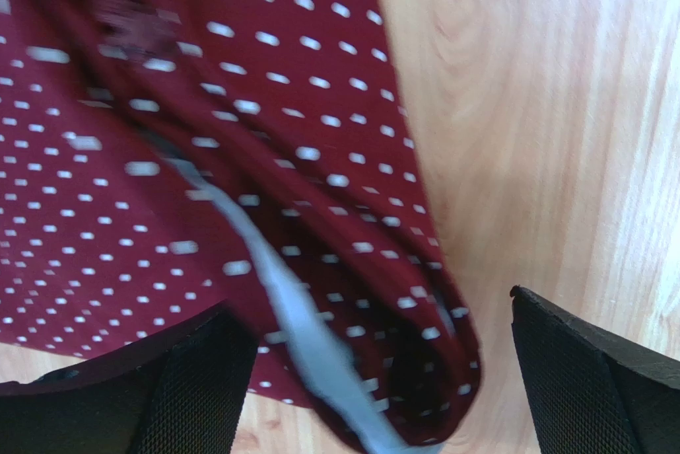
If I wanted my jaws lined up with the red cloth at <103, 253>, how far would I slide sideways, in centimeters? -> left 13.9
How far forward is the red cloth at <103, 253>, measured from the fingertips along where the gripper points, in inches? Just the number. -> 1.8
